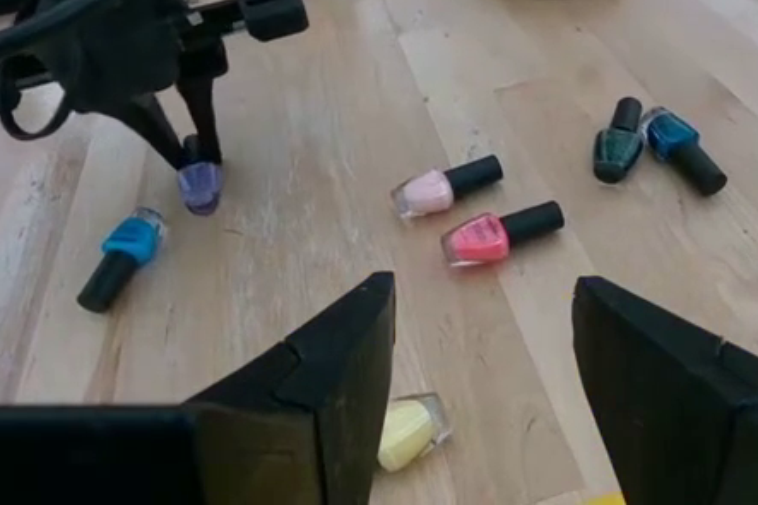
Does the blue bottle at x=669, y=136 measure less than 4cm in width?
A: No B: Yes
B: Yes
With respect to the coral pink bottle at x=479, y=242, does the blue bottle at x=669, y=136 appear down or up in the frame?
A: up B: down
A: up
Moving the blue bottle at x=669, y=136 toward the coral pink bottle at x=479, y=242: is that a move to the left or to the right in this view?
A: left B: right
A: left
